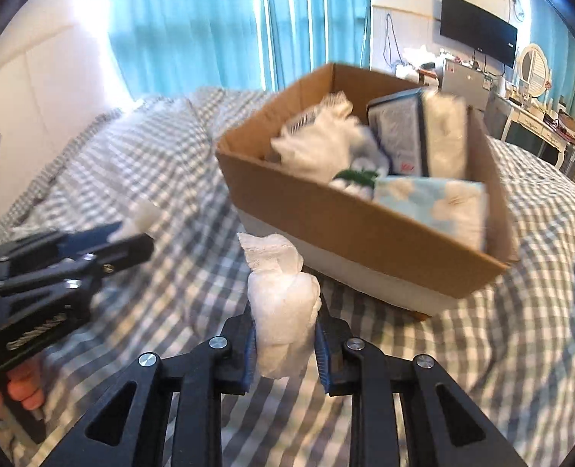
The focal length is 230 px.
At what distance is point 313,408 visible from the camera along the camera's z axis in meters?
0.124

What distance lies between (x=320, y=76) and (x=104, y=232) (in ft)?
0.847

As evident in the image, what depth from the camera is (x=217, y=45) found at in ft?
3.676

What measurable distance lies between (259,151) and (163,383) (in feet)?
0.523

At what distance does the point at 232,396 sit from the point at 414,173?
216 millimetres

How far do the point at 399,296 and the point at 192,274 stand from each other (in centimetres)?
17.2

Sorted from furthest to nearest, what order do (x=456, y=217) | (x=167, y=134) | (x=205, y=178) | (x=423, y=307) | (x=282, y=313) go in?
(x=167, y=134) > (x=205, y=178) > (x=423, y=307) > (x=456, y=217) > (x=282, y=313)

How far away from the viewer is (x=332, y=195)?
4.13 inches

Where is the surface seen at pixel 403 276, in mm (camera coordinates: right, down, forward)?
(65, 24, 120)

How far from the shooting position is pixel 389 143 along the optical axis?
19.3 cm

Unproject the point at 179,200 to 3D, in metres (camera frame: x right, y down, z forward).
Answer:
(-0.121, -0.037, 0.242)

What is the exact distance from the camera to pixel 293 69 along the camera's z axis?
5.878 ft

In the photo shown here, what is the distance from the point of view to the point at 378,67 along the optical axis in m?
1.491

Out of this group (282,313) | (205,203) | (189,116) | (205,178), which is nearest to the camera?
(282,313)

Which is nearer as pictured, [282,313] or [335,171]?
[282,313]

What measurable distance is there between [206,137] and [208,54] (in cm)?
127.8

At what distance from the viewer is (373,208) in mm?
97

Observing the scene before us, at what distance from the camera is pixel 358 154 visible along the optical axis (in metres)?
0.190

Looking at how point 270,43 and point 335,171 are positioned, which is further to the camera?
point 270,43

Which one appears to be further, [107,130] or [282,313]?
[107,130]

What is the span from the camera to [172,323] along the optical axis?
0.568 feet

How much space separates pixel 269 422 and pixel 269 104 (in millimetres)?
233

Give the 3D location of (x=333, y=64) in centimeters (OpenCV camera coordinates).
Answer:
(5.7, -20.7, 23.0)
